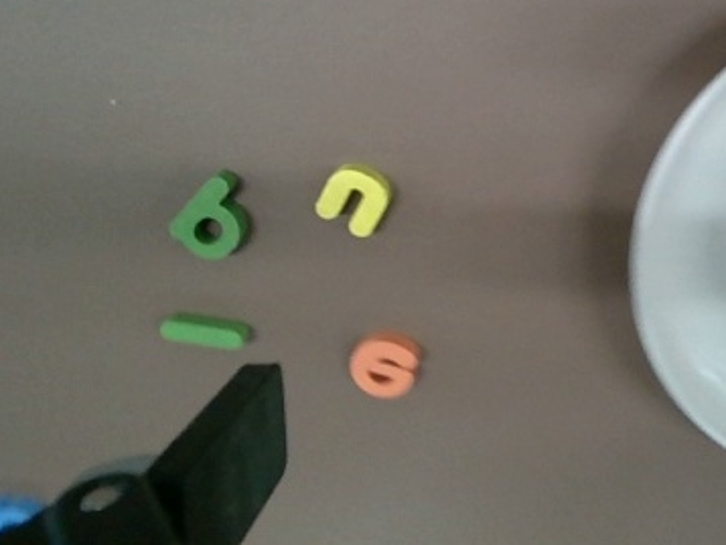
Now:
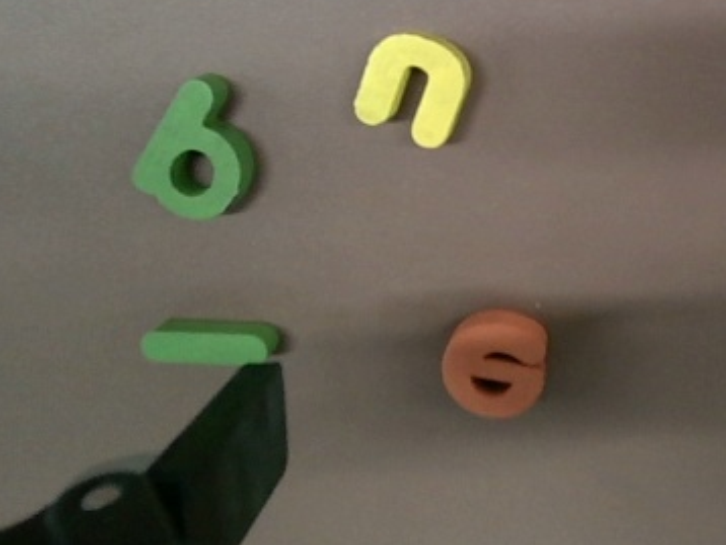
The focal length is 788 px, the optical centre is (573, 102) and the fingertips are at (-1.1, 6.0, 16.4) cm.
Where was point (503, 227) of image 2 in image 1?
[400, 285]
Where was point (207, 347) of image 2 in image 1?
[204, 334]
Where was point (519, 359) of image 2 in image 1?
[400, 364]
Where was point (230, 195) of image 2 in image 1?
[231, 246]
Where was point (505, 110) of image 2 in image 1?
[409, 218]
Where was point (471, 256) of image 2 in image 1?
[377, 299]
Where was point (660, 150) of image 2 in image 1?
[499, 259]
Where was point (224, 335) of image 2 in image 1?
[215, 328]
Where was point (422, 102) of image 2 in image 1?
[358, 210]
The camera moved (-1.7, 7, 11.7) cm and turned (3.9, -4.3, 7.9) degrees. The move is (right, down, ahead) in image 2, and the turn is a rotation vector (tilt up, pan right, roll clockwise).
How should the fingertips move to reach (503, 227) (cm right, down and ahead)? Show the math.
Match in image 1: (400, 285)
Lens distortion: small
Without the rotation = (400, 285) rotated by (-3.9, 4.3, -7.9) degrees = (489, 358)
Disparity in y = 358 - 227 = 131 px
Pixels from centre = 358 - 102 = 256 px
Depth = (focal length × move down - pixels from centre × move ahead) / disparity = (788 × 7 - 256 × 11.7) / 131 = (5516 - 2995.2) / 131 = 2520.8 / 131 = 19.2 cm
Right of the camera = (x - centre x) × depth / focal length = (503 - 573) × 19.2 / 788 = -1.7 cm
Down from the camera = (y - centre y) × depth / focal length = (227 - 102) × 19.2 / 788 = 3.0 cm
Offset = (right, down, depth) - fingertips = (-1.7, 3.0, 19.2) - (-1.1, 6.0, 16.4) = (-0.6, -3.0, 2.8) cm
Between the fingers? no
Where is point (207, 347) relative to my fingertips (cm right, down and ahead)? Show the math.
Match in image 1: (204, 334)
Lens distortion: small
Without the rotation = (204, 334) rotated by (-3.9, 4.3, -7.9) degrees = (304, 430)
Disparity in x = 304 - 207 = 97 px
Pixels from centre = 304 - 573 = -269 px
Depth = (focal length × move right - pixels from centre × move ahead) / disparity = (788 × (-1.7) - (-269) × 11.7) / 97 = (-1339.6 - (-3147.3)) / 97 = 1807.7 / 97 = 18.6 cm
Right of the camera = (x - centre x) × depth / focal length = (207 - 573) × 18.6 / 788 = -8.6 cm
Down from the camera = (y - centre y) × depth / focal length = (347 - 102) × 18.6 / 788 = 5.8 cm
Offset = (right, down, depth) - fingertips = (-8.6, 5.8, 18.6) - (-1.1, 6.0, 16.4) = (-7.5, -0.2, 2.2) cm
Between the fingers? no
